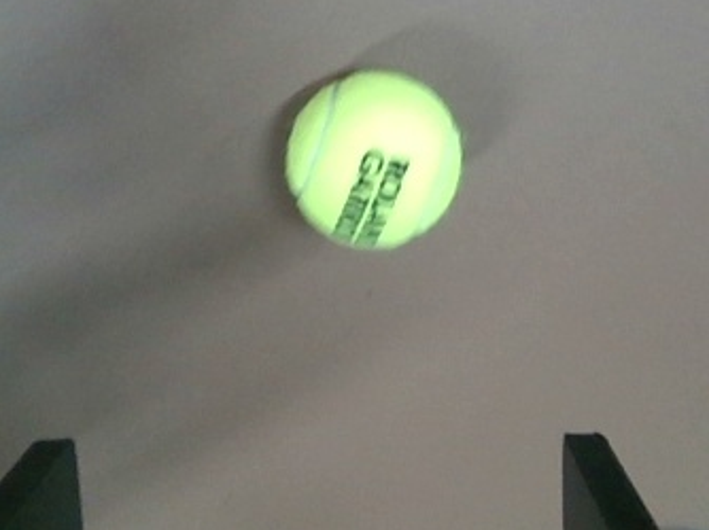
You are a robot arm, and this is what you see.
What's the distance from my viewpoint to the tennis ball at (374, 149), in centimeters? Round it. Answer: 30cm
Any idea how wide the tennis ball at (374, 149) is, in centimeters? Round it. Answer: 7cm
